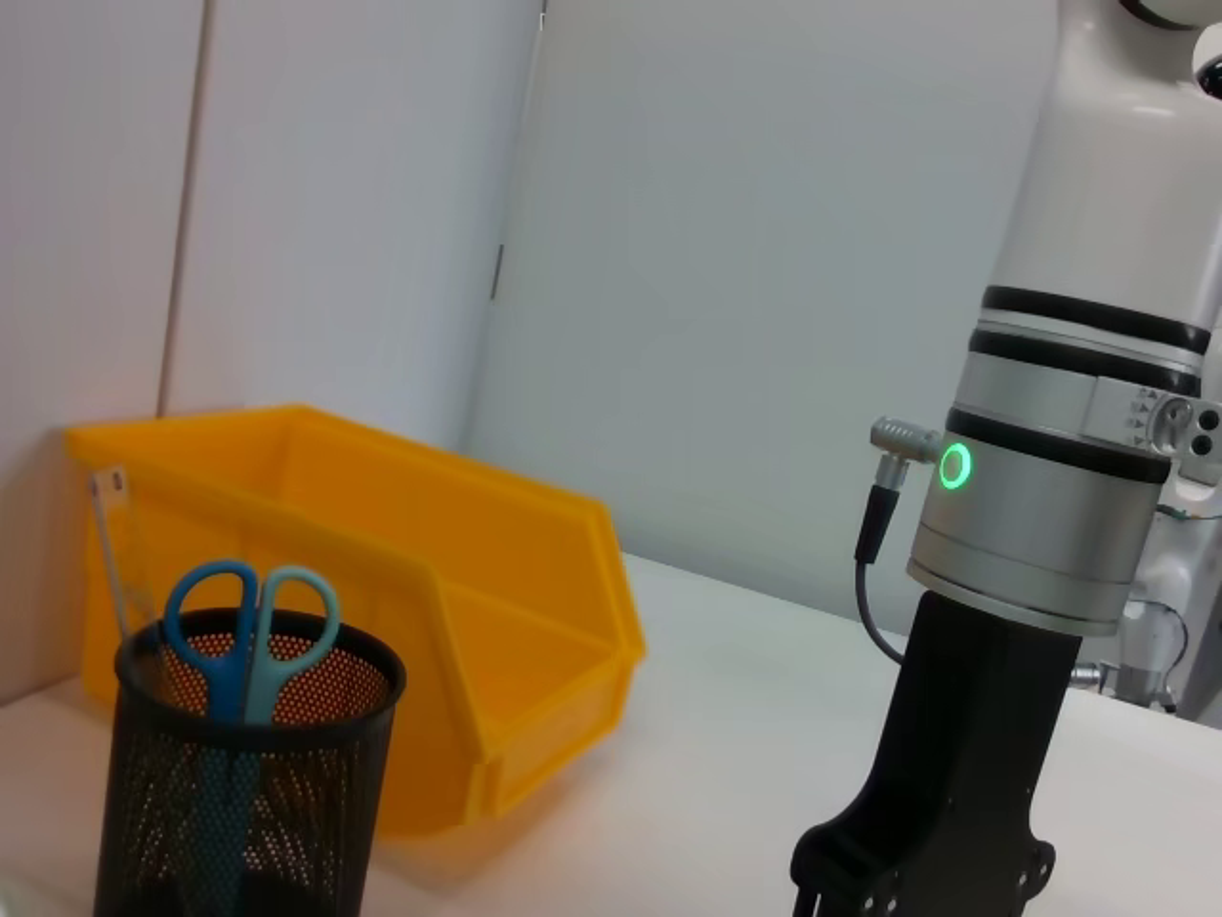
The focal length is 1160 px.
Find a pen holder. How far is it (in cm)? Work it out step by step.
Position in the image: (239, 820)
Opposite edges: (110, 761), (381, 784)
Span in pixels = sqrt((381 - 110)^2 + (784 - 761)^2) = 272 px
Real span: about 7.5 cm
Depth = focal length * real span / span in pixels = 1160 * 7.5 / 272 = 32.0 cm
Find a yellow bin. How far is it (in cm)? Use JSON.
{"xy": [485, 572], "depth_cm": 55.0}
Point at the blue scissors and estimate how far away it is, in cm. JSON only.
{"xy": [249, 679], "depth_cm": 36.8}
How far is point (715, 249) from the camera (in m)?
0.852
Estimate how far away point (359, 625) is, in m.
0.428
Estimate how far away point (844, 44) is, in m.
0.800
